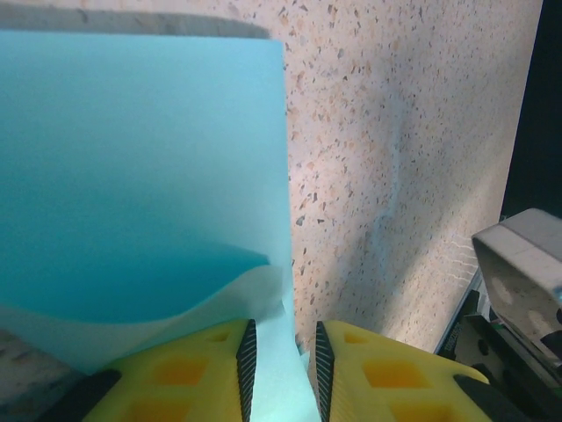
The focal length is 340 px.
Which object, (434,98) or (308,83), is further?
(434,98)

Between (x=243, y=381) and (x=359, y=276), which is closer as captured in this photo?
(x=243, y=381)

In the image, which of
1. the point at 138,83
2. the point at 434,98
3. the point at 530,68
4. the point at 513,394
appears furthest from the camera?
the point at 530,68

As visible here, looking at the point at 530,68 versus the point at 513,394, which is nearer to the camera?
the point at 513,394

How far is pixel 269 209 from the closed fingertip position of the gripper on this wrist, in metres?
0.035

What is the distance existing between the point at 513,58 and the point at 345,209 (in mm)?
325

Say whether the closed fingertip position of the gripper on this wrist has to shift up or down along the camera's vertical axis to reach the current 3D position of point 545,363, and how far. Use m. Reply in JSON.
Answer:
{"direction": "down", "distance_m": 0.026}

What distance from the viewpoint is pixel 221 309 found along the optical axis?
0.089m

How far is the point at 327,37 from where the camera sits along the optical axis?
0.101 m

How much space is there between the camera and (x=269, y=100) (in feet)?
0.289

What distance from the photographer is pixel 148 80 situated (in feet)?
0.207

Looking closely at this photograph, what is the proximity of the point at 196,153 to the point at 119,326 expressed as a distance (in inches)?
1.53

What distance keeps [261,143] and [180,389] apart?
0.191 ft

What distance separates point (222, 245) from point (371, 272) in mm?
102

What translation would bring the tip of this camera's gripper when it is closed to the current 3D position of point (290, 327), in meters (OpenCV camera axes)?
(0.002, 0.006, 0.023)

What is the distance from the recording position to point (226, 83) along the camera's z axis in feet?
0.251

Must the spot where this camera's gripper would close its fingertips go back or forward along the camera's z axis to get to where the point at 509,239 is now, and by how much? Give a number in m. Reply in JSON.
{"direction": "forward", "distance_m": 0.023}

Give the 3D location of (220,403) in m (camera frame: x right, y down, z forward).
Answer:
(-0.010, 0.032, 0.056)

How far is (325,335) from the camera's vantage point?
78 mm

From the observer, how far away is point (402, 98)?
152 mm

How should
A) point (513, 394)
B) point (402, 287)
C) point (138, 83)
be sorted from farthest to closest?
point (402, 287) > point (513, 394) > point (138, 83)

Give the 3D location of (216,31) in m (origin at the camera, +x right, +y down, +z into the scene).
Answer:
(-0.014, -0.038, 0.072)

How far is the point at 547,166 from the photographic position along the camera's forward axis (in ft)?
1.701

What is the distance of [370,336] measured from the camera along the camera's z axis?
78 mm

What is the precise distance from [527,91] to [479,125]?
31.4 cm

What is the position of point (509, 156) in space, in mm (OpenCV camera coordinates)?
(316, -75, 467)

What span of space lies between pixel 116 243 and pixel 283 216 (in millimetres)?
50
